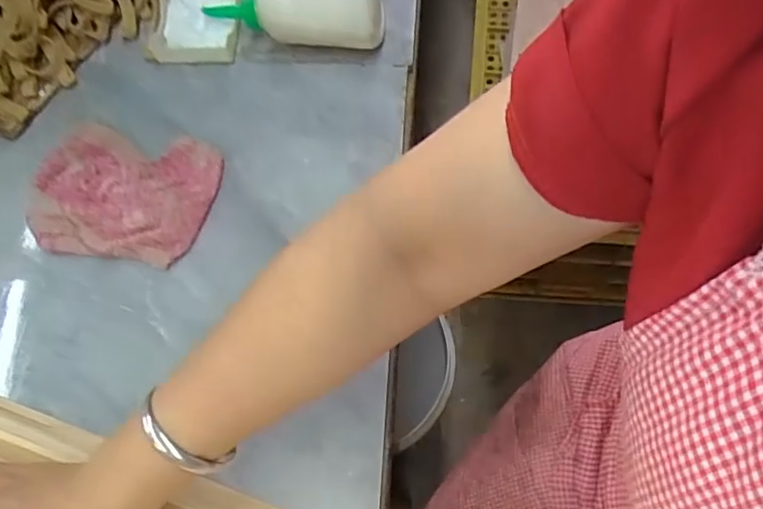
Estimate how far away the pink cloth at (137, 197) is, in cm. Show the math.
Edge pixels: (33, 184), (211, 209)
True size ≈ 14.4 cm
Size in the image = sqrt((211 - 33)^2 + (209 - 184)^2) = 180 px
Focal length ≈ 560 px
Depth = focal length * true size / size in the image = 560 * 14.4 / 180 = 44.8 cm
